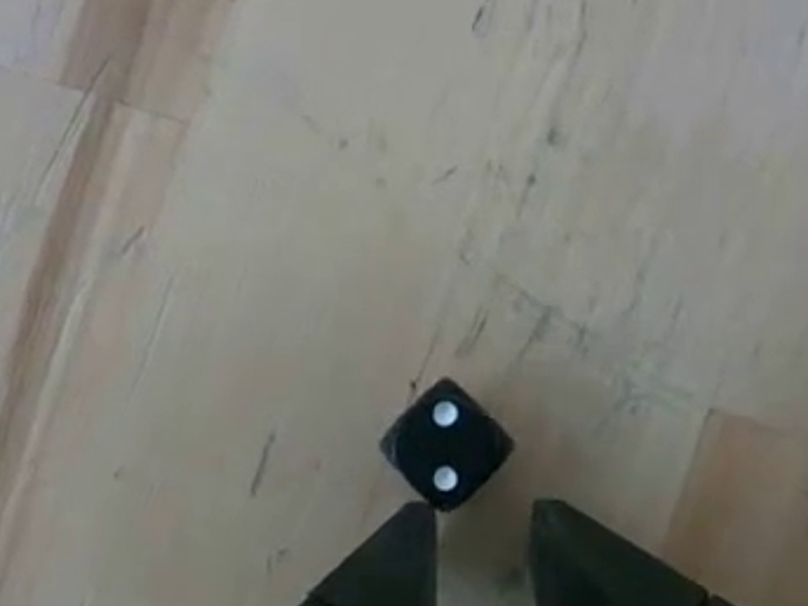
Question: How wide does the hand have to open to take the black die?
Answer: 0.5 inches

